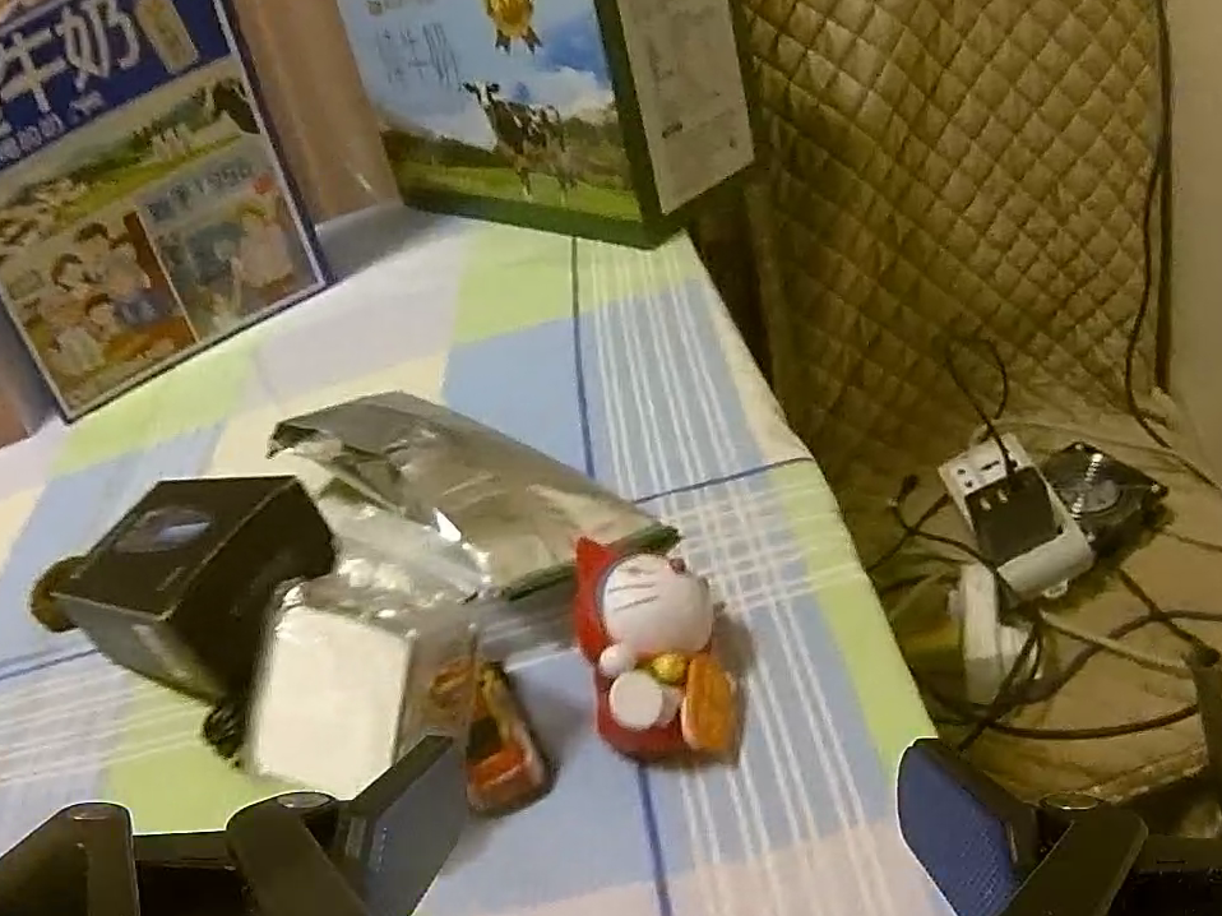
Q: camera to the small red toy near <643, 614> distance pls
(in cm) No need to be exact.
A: About 29 centimetres from the camera.
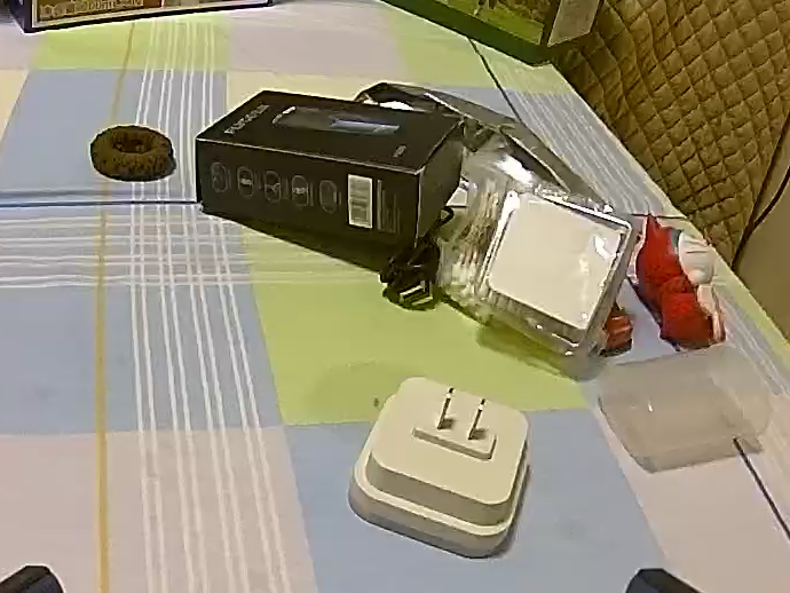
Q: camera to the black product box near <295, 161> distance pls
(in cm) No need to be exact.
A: About 43 centimetres from the camera.
